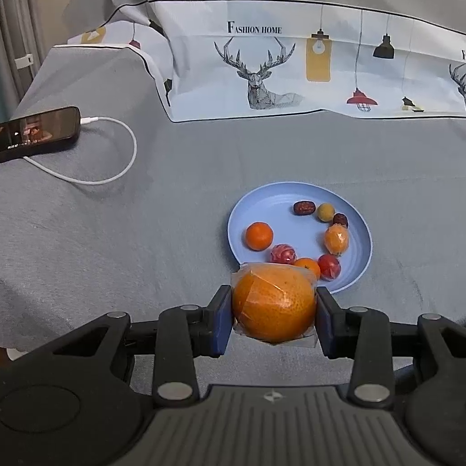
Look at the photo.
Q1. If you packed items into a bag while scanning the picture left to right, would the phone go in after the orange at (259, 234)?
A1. no

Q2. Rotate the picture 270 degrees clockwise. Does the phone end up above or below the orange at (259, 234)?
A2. below

